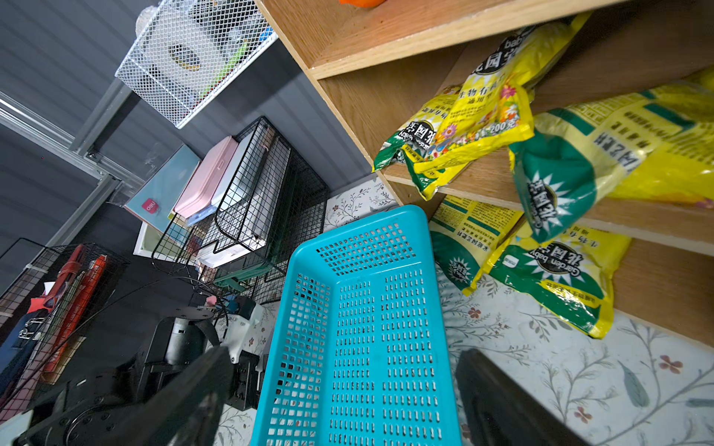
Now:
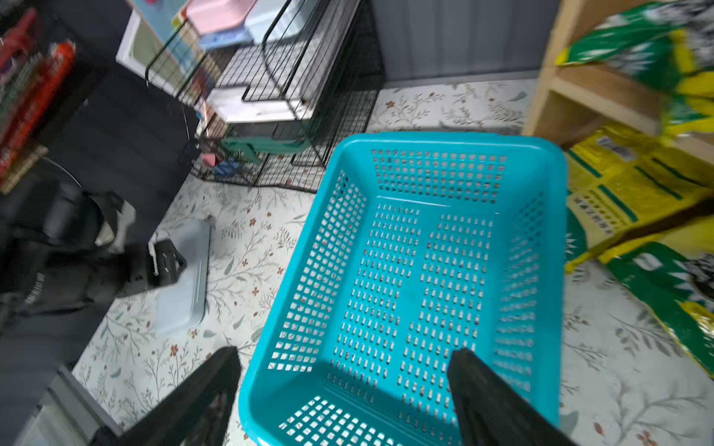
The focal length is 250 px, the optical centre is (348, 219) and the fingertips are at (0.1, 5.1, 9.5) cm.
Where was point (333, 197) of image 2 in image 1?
[296, 296]
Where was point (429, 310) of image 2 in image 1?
[394, 365]
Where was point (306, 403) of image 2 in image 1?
out of view
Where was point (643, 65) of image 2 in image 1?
[405, 161]
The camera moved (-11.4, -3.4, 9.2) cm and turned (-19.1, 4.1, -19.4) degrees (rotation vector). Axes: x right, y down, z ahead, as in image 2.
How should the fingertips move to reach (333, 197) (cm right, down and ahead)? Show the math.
In image 1: (296, 296)
Lens distortion: small
Corrected for the turn = (296, 296) rotated by (19.1, -4.1, 19.4) degrees = (271, 188)
Parallax in x = 271 - 333 = -62 px
Pixels from centre = 271 - 348 = -77 px
Depth = (focal length * move right - pixels from centre * move ahead) / parallax = (250 * (-11.4) - (-77) * 9.2) / (-62) = (-2850 - (-708.4)) / (-62) = -2141.6 / (-62) = 34.5 cm
Right of the camera ≈ -2.0 cm
Down from the camera ≈ -2.9 cm
Offset = (right, down, depth) - fingertips = (-2.0, -2.9, 34.5) - (0.1, 5.1, 9.5) = (-2.1, -8.0, 25.0) cm
Would the fingertips close on that exact spot? no
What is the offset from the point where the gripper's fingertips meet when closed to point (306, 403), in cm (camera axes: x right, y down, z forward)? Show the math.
In image 1: out of view, so can't triangulate
Depth ≈ 28.8 cm
Right of the camera ≈ -4.8 cm
Down from the camera ≈ 19.7 cm
Offset = (right, down, depth) - fingertips = (-4.8, 19.7, 28.8) - (0.1, 5.1, 9.5) = (-4.9, 14.6, 19.3) cm
Would the fingertips close on that exact spot? no
